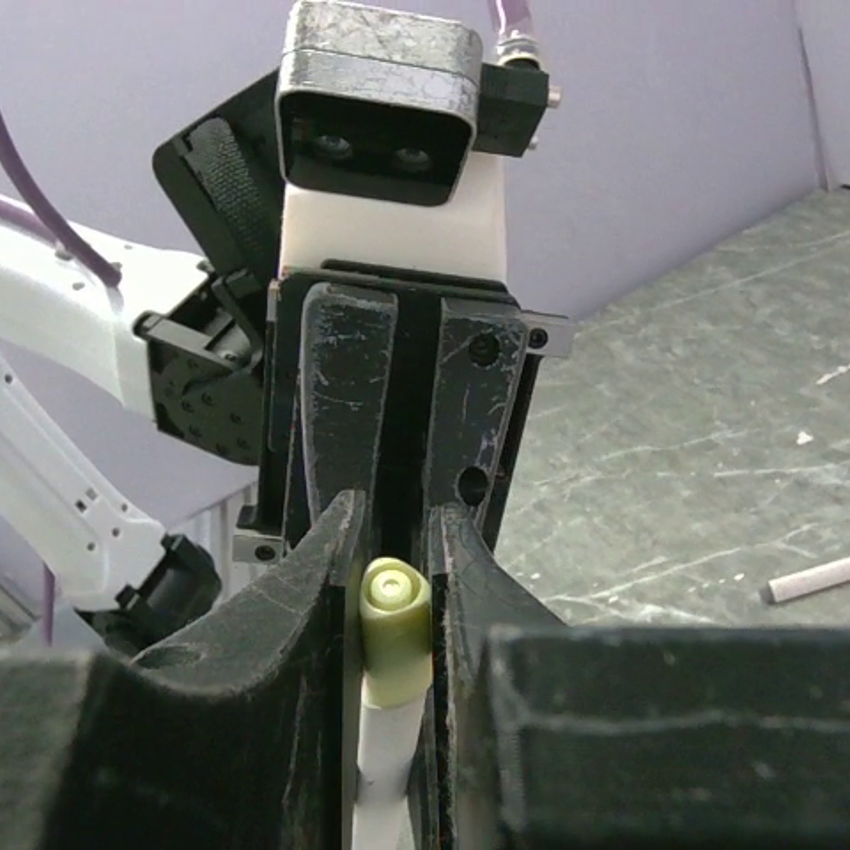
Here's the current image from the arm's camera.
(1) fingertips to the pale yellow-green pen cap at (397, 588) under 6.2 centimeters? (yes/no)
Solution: yes
